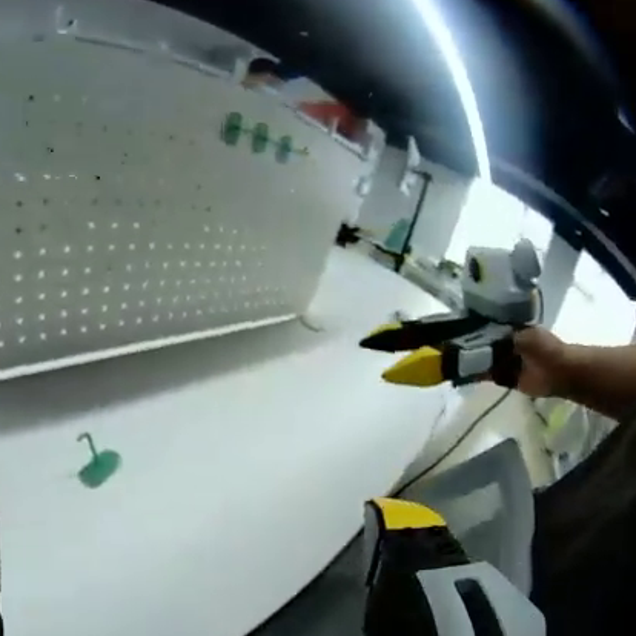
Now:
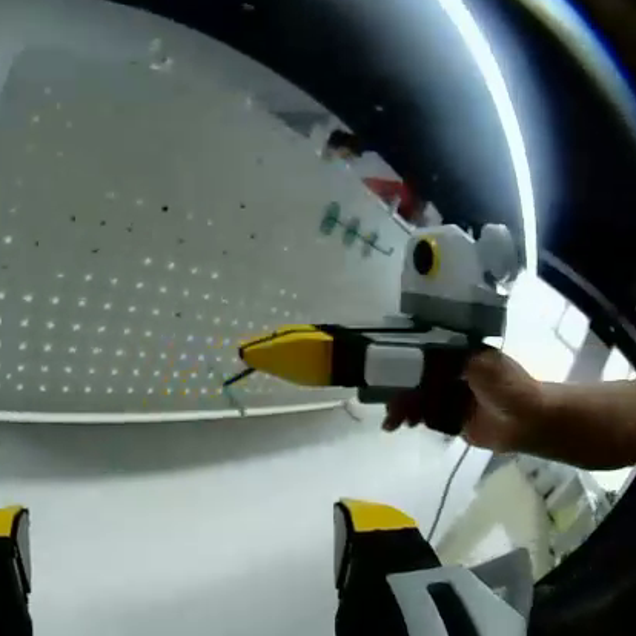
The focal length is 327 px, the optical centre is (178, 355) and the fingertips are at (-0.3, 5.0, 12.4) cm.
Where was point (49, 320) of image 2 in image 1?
out of view
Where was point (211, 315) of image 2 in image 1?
[140, 260]
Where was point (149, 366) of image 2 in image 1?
[78, 305]
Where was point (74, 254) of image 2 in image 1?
out of view
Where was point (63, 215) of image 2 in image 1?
out of view
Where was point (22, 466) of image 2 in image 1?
out of view
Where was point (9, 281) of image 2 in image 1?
out of view
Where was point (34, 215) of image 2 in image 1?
out of view
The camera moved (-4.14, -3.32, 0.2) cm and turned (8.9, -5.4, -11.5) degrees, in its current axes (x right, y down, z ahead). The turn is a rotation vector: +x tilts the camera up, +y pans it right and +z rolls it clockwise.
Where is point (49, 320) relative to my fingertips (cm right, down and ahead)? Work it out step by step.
Match in image 1: out of view, so can't triangulate
Estimated depth: about 29.2 cm
Right of the camera: about -12.2 cm
Down from the camera: about -3.4 cm
From the fingertips = (right, down, depth) - fingertips = (-12.2, -3.4, 29.2) - (-0.3, 5.0, 12.4) = (-11.9, -8.4, 16.8) cm
Between the fingers? no
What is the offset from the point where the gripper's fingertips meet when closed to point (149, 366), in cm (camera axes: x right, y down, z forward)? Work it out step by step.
Match in image 1: (78, 305)
Lens distortion: too large to triangulate
Estimated depth: about 37.3 cm
Right of the camera = (x - centre x) * depth / focal length = (149 - 178) * 37.3 / 327 = -3.3 cm
Down from the camera = (y - centre y) * depth / focal length = (366 - 355) * 37.3 / 327 = 1.3 cm
From the fingertips = (right, down, depth) - fingertips = (-3.3, 1.3, 37.3) - (-0.3, 5.0, 12.4) = (-3.0, -3.7, 24.9) cm
Between the fingers? no
